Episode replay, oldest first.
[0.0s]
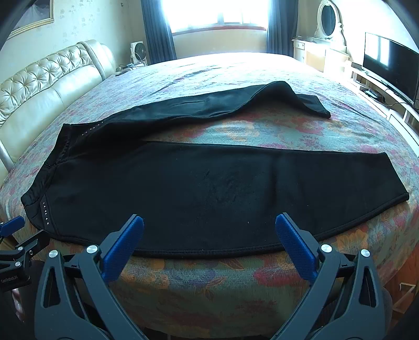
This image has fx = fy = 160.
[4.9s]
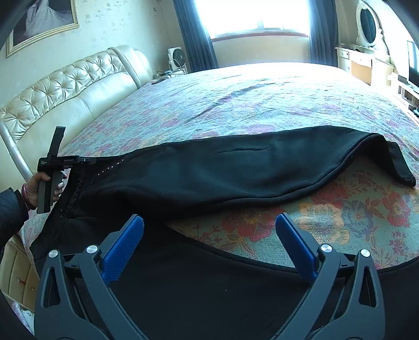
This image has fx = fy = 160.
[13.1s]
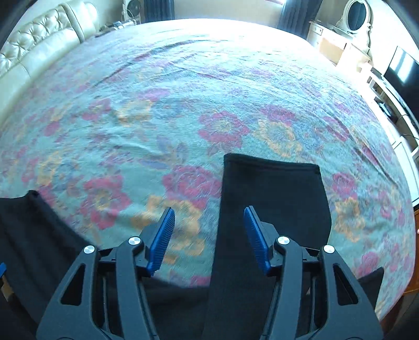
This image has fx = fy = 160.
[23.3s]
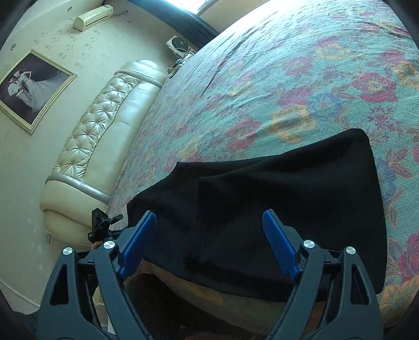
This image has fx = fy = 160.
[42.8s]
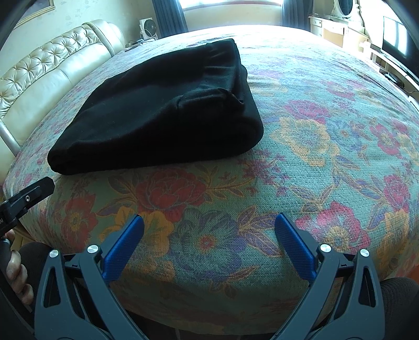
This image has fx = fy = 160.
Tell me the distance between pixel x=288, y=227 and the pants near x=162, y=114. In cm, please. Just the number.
12.8
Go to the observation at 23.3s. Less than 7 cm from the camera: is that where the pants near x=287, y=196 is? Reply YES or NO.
NO
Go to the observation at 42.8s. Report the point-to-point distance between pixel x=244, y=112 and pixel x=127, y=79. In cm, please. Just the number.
21.3
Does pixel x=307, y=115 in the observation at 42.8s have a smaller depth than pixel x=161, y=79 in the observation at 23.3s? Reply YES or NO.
YES
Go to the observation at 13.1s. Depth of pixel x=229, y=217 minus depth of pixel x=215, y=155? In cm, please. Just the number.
-4.4
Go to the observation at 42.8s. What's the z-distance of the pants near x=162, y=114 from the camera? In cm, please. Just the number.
12.8
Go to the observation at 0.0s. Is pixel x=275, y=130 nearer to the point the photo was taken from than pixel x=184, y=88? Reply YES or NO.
YES
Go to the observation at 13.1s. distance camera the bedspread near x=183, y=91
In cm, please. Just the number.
28.0
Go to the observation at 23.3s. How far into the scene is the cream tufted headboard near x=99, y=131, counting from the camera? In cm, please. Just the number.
115.4
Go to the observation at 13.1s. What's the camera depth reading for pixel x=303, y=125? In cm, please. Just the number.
25.4
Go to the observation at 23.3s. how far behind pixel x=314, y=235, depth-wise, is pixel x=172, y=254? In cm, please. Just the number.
15.7
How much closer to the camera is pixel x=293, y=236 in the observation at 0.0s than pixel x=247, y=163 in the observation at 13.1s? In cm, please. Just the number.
12.2
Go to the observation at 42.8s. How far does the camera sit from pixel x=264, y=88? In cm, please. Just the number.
22.8
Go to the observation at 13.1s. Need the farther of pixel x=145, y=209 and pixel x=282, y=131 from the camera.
pixel x=282, y=131
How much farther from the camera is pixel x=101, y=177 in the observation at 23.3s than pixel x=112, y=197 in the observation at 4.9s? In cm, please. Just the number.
84.5
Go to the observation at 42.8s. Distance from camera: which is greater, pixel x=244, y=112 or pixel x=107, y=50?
pixel x=107, y=50
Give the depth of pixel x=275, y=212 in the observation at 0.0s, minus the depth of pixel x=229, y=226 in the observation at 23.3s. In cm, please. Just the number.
-2.8
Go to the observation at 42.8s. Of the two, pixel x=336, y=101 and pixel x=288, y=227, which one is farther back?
pixel x=336, y=101
